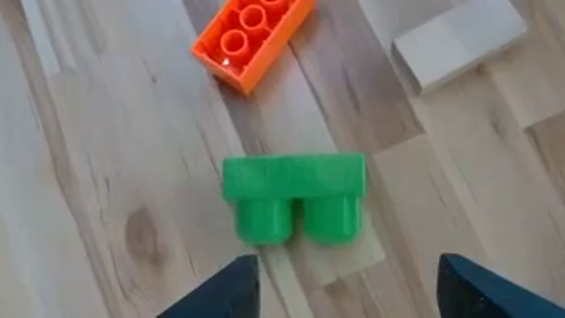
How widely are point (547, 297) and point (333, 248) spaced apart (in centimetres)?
10.2

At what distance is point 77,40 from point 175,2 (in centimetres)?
6.0

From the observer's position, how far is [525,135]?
0.243m

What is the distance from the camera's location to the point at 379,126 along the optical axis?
0.838 feet

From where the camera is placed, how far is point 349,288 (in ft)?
0.785

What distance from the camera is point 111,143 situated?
10.81 inches

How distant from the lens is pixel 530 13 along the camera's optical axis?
0.850 ft

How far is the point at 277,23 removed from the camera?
0.867ft

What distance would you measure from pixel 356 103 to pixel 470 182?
70 millimetres

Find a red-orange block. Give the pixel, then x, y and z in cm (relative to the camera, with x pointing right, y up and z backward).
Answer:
(254, 22), at (-1.4, 7.0, -26.4)

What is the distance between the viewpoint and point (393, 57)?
0.868ft

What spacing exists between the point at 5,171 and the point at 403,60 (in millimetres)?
220

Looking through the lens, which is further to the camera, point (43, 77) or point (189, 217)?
point (43, 77)

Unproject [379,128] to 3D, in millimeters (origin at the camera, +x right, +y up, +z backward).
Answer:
(50, 15, -255)

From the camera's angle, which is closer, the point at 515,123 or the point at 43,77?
the point at 515,123

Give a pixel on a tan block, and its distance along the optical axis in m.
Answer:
(459, 37), 0.245 m

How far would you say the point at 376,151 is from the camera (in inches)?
9.91

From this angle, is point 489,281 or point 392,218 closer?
point 489,281

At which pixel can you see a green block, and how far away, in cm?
[295,197], 21.9 cm

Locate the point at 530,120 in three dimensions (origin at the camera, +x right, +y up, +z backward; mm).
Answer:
(124, 19, -244)
